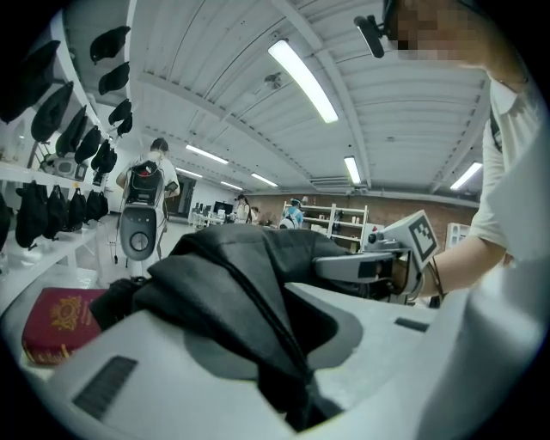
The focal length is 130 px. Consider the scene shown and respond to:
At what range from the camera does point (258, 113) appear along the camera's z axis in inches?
76.91

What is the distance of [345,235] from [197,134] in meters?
5.110

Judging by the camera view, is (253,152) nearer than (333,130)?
No

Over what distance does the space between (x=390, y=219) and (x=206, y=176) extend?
651.8 cm

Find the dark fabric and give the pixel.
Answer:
(240, 284)

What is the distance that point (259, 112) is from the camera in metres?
1.936

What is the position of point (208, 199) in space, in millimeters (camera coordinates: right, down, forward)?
(-2678, -799, 4917)

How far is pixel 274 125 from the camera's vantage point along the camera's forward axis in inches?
88.83

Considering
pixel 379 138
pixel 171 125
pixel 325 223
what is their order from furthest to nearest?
pixel 325 223, pixel 171 125, pixel 379 138

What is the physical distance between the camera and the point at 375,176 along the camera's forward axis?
3079 mm

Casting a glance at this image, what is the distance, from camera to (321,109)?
1.284 meters

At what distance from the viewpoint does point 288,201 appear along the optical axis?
4.852 m

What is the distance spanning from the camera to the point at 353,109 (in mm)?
1233

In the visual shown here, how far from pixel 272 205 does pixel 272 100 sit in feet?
12.128

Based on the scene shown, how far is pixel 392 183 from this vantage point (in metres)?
3.101

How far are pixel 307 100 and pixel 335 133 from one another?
0.897m

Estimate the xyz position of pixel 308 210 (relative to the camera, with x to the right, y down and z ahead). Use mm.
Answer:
(1283, -313, 4697)

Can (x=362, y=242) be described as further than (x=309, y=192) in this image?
No
